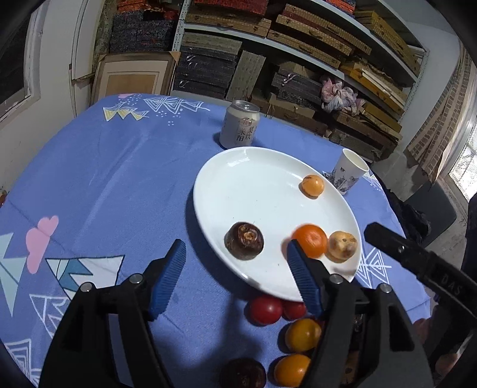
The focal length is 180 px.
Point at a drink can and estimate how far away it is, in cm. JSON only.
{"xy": [242, 115], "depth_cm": 29.6}
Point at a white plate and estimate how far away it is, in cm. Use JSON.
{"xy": [250, 185], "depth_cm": 27.9}
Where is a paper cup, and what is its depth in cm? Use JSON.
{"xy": [350, 167], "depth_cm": 30.4}
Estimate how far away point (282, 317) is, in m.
0.162
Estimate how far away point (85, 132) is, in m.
0.269
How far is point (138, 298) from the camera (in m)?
0.061
